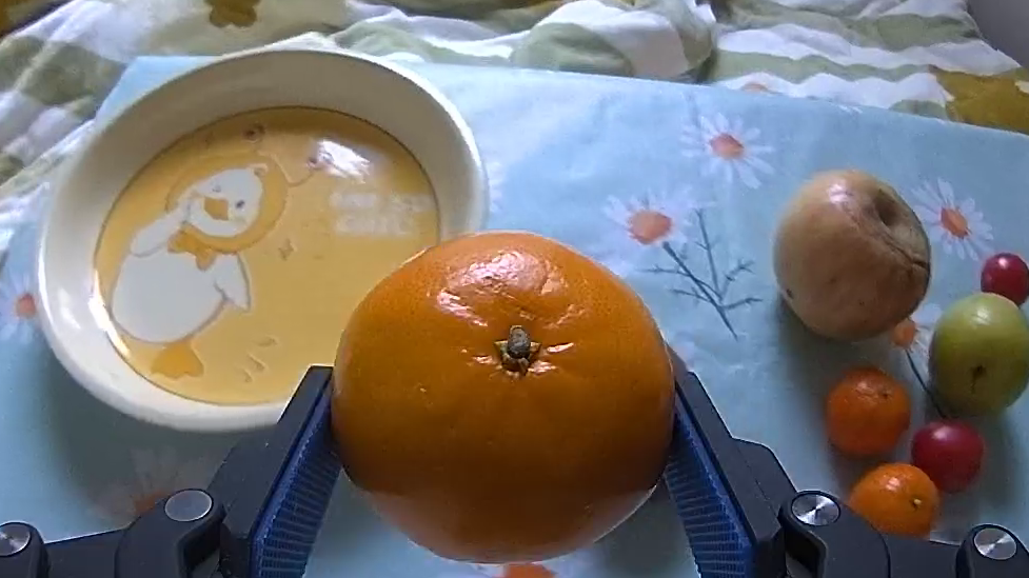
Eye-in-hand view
Q: In the camera image, which one lacks the other on its right side: the brownish apple or the orange located at [499, 377]?
A: The brownish apple.
Q: Which way, left or right in the image, would the orange located at [499, 377] be shoved if the brownish apple were pushed straight into it?
A: Left.
Q: Judging sizes from this photo as if everything were the same distance away, would you overestimate or underestimate the size of the orange located at [499, 377] relative to the brownish apple?
A: Overestimate.
Q: With equal real widths, which would appear wider in the image: the orange located at [499, 377] or the brownish apple?
A: The orange.
